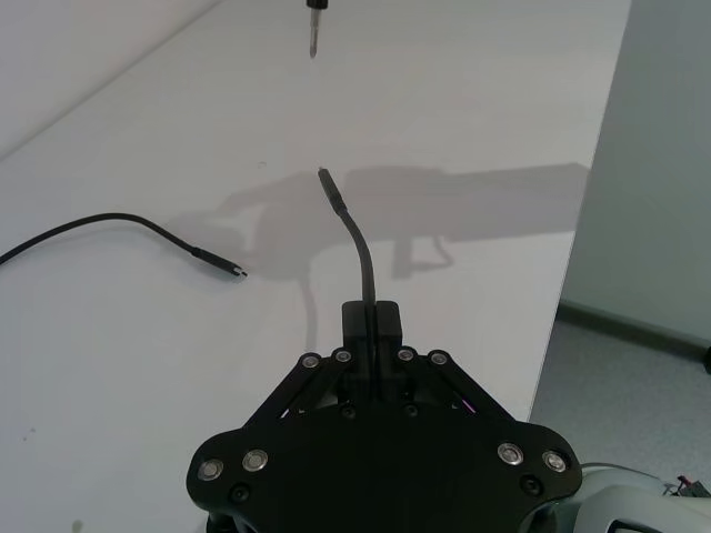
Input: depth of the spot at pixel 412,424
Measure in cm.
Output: 11.0 centimeters
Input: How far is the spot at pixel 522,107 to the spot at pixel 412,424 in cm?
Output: 35.1 centimeters
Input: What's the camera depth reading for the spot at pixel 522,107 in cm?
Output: 38.0 centimeters
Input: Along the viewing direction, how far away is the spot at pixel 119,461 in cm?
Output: 19.6 centimeters
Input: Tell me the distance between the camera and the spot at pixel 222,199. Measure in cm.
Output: 32.4 centimeters
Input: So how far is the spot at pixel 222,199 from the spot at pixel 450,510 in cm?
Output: 28.1 centimeters
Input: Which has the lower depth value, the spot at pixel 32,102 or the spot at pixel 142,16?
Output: the spot at pixel 32,102
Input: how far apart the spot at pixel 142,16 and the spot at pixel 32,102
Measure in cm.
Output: 17.5 centimeters
